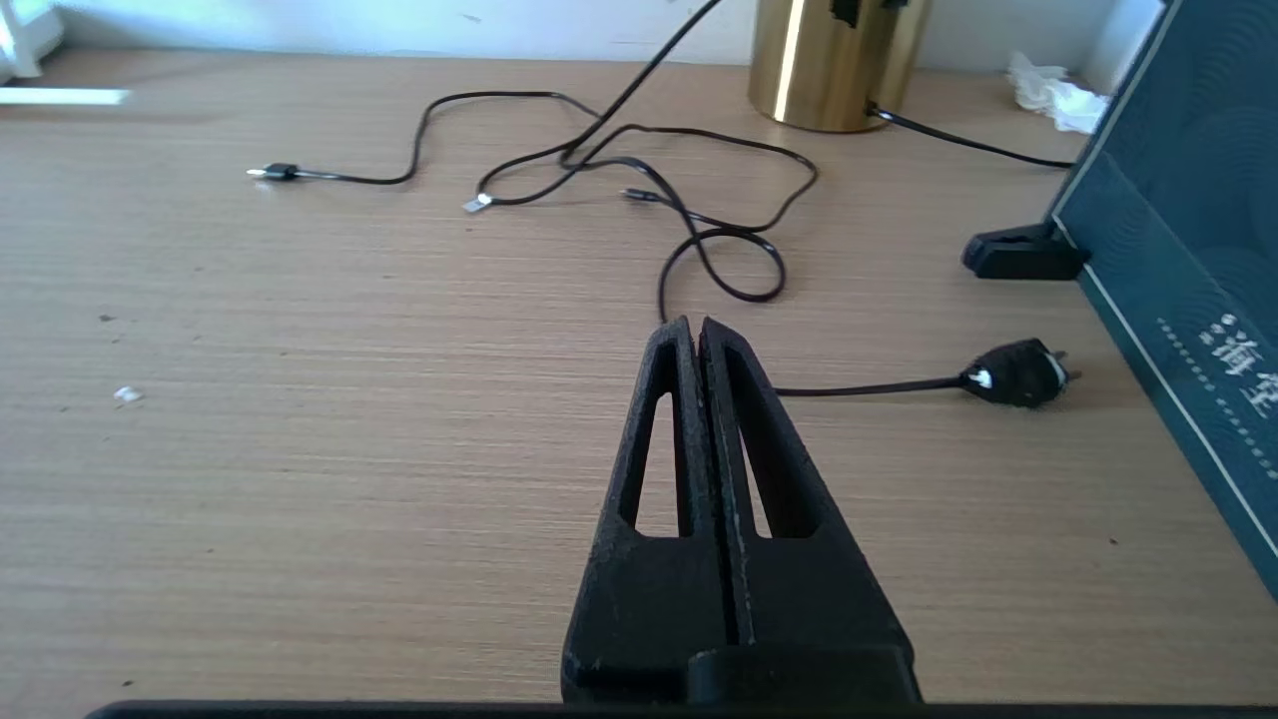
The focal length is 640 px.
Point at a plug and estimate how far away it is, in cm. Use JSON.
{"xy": [1018, 375], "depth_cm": 30.4}
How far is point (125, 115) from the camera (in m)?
0.488
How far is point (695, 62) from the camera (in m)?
0.555
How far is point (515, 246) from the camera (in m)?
0.388
